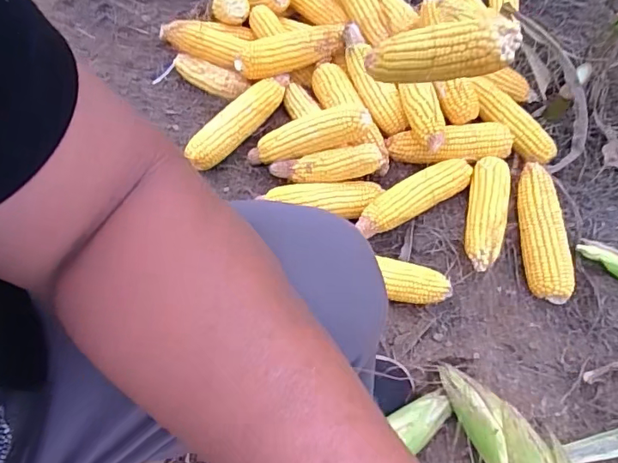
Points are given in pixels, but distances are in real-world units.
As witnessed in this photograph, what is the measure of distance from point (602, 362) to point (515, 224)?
221 millimetres

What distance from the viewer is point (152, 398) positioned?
214 mm

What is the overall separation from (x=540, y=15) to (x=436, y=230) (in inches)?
21.29

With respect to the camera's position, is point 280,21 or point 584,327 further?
point 280,21

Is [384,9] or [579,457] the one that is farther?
[384,9]

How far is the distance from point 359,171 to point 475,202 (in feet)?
0.602

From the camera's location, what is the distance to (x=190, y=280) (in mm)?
217

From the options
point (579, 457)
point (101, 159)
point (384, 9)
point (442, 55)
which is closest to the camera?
point (101, 159)

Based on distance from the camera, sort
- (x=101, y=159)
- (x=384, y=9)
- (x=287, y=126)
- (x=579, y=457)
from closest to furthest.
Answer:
1. (x=101, y=159)
2. (x=579, y=457)
3. (x=287, y=126)
4. (x=384, y=9)

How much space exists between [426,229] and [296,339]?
1.927 ft

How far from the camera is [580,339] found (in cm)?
69.0

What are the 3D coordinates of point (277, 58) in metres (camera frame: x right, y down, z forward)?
(-0.053, -0.293, 0.850)

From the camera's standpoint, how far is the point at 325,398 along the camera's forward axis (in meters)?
0.187

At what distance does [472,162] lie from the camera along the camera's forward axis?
0.780 metres

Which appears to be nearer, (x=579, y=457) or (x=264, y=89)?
(x=579, y=457)

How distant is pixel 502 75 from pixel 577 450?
0.578 m

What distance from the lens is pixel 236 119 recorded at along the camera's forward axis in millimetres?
817

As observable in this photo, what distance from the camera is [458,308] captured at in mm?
715

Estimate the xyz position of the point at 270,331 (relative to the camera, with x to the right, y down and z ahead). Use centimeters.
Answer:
(-1.5, 4.1, 20.4)

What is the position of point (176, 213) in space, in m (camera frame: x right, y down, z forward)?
(-0.060, -0.008, 0.229)

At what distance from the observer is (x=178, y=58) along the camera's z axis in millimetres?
890

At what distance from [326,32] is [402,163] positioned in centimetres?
25.7

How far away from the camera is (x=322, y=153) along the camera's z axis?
2.543 ft
